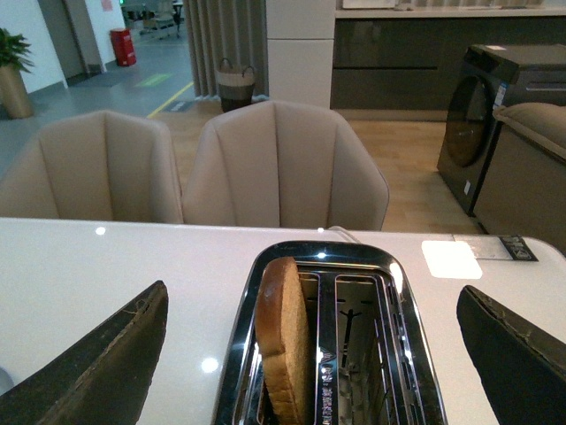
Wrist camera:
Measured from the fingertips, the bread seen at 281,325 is 148 mm away.
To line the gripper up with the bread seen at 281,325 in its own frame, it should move 9 mm to the left and 114 mm down.
